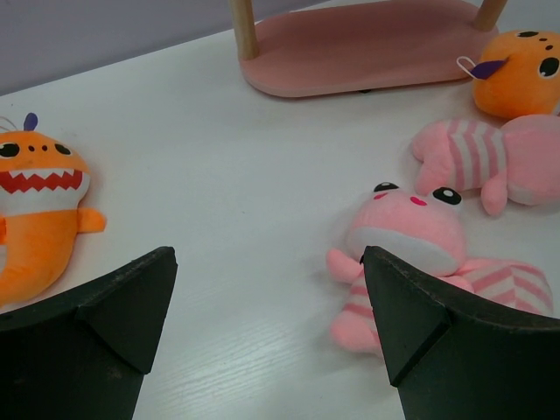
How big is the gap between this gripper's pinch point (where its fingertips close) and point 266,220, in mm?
274

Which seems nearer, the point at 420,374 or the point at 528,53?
the point at 420,374

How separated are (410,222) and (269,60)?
0.338 m

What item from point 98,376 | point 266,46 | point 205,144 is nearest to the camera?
point 98,376

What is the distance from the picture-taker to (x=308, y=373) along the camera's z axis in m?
0.342

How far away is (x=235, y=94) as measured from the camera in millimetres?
523

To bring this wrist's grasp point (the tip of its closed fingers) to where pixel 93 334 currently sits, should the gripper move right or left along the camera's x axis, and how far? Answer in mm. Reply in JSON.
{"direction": "left", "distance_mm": 41}

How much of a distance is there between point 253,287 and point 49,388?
0.320 m

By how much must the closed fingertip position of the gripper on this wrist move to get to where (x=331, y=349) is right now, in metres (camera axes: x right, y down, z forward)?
(0.056, 0.122, 0.201)

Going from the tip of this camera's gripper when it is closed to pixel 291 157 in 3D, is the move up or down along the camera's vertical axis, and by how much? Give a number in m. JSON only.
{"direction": "up", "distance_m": 0.094}

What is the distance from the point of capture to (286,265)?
395 mm

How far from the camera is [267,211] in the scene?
0.428m

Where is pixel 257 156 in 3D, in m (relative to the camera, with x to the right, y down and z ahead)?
(-0.034, -0.080, 0.468)

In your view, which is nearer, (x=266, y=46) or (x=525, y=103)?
(x=525, y=103)

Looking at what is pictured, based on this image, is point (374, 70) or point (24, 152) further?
point (374, 70)

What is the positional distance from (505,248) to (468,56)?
28.7 cm

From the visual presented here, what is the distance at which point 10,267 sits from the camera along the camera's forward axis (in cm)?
36.3

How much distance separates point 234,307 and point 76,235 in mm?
228

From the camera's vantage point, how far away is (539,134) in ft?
1.172

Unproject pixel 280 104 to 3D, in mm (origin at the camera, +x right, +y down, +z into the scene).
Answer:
(-3, -163, 507)

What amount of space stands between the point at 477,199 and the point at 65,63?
0.651 m

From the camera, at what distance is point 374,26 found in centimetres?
53.0

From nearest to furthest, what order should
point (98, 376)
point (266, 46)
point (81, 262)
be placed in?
point (98, 376) → point (81, 262) → point (266, 46)

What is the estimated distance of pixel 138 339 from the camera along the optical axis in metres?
0.110

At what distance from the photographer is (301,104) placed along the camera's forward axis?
0.504 meters

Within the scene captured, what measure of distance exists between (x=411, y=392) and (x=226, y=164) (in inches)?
15.82

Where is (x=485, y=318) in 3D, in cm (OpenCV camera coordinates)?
(4.1, 2.1, 6.9)
